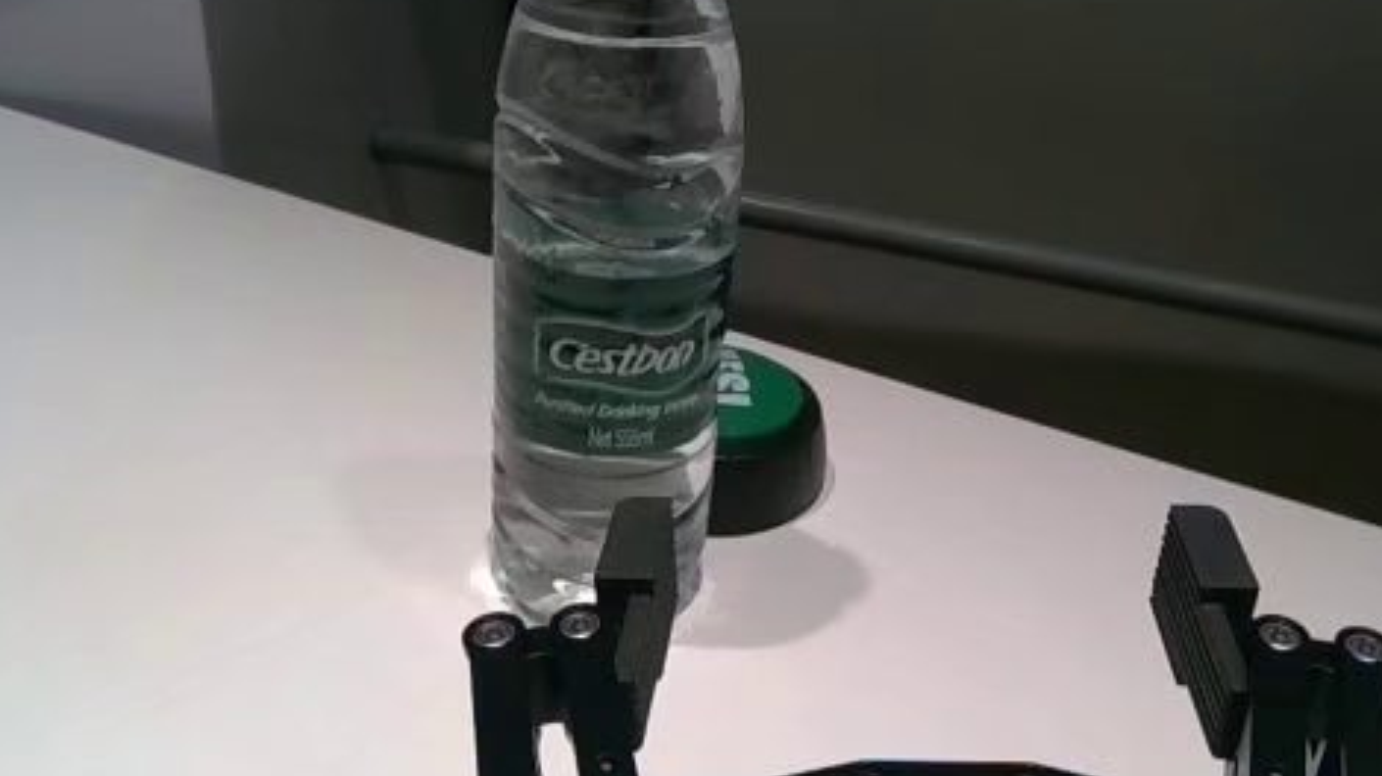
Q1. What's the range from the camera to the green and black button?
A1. 37.6 centimeters

